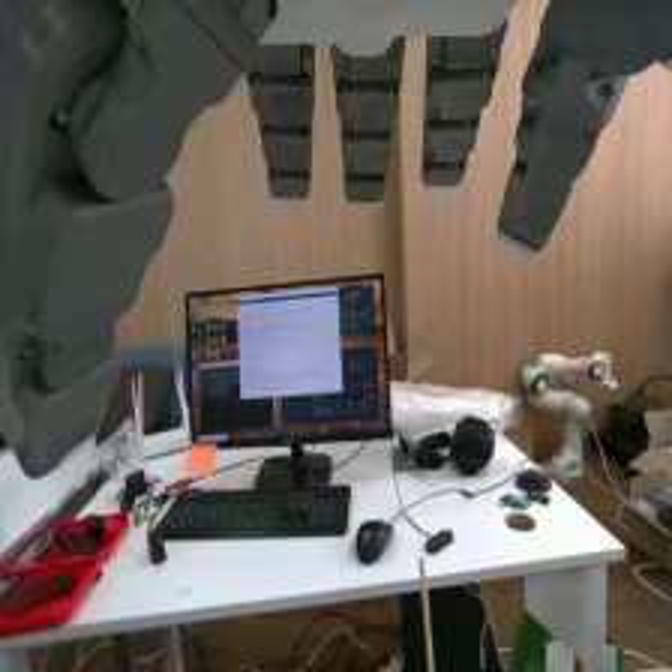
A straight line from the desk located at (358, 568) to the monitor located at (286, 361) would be 44.1 cm long.
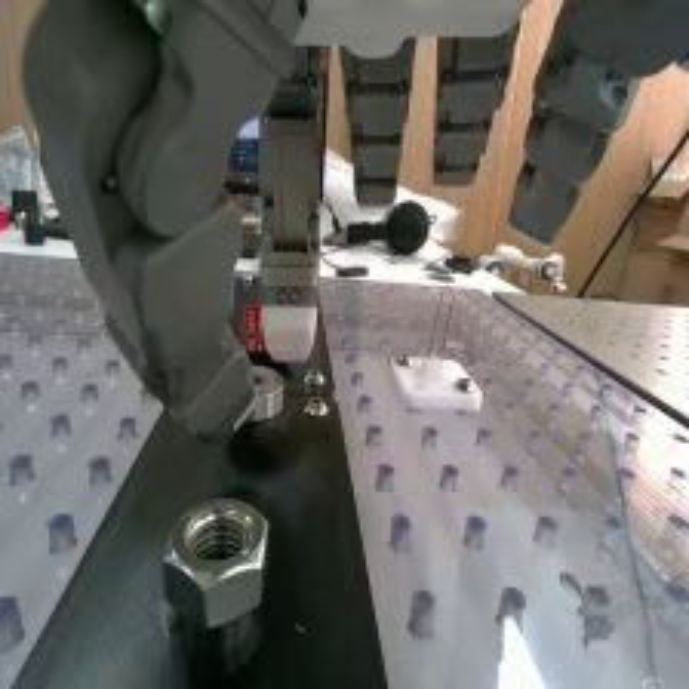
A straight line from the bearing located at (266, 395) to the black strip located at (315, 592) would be 5.5 cm long.
